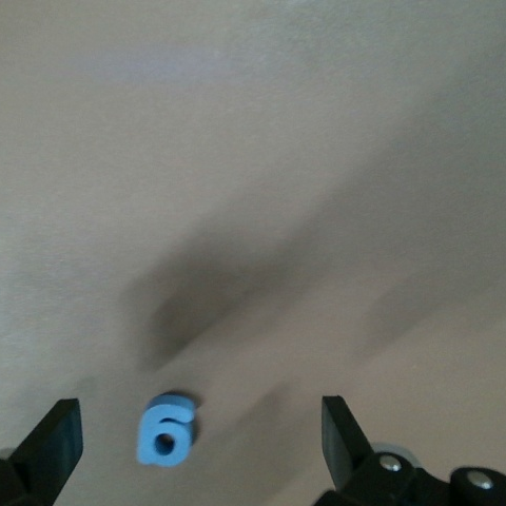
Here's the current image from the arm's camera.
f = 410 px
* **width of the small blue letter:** 24 mm
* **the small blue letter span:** 34 mm
